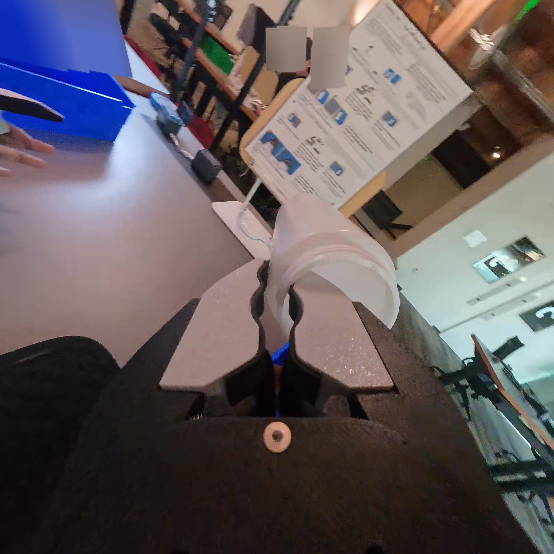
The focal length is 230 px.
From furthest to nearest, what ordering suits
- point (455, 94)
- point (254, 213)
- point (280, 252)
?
point (254, 213), point (455, 94), point (280, 252)

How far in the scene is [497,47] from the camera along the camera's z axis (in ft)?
9.183

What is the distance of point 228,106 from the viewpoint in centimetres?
189.2

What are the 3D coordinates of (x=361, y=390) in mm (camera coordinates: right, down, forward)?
(23, 31, 64)

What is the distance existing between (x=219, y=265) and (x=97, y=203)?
0.813ft

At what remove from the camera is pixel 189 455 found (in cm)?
4.7

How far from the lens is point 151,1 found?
9.936 feet

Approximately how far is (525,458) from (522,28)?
229.97 inches

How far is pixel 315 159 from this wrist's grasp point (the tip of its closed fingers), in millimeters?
519

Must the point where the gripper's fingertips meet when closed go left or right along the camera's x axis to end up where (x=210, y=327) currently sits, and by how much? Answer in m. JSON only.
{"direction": "left", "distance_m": 0.022}

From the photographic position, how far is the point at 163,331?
3.18 inches

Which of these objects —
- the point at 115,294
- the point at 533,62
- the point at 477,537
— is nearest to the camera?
the point at 477,537

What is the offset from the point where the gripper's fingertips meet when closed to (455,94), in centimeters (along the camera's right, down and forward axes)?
(38.5, -38.4, 35.5)

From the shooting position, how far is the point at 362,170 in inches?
21.70

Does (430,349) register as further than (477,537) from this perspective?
Yes

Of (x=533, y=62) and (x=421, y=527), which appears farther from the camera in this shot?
(x=533, y=62)

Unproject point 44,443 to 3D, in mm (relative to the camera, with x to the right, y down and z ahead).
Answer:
(-212, 151, 211)

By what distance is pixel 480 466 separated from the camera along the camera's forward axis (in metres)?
0.050

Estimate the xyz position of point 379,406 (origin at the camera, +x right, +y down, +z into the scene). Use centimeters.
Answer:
(2.7, 3.3, 6.0)

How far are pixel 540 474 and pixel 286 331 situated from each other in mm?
4188

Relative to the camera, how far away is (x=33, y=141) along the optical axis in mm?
286

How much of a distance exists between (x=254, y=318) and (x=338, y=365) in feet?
0.123

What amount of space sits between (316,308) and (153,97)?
3.225ft

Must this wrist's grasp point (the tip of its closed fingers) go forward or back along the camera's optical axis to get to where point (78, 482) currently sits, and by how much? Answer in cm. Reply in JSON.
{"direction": "back", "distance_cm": 9.9}

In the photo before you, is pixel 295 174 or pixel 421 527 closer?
pixel 421 527

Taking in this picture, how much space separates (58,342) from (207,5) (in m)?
1.111

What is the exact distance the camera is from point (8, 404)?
0.210 meters
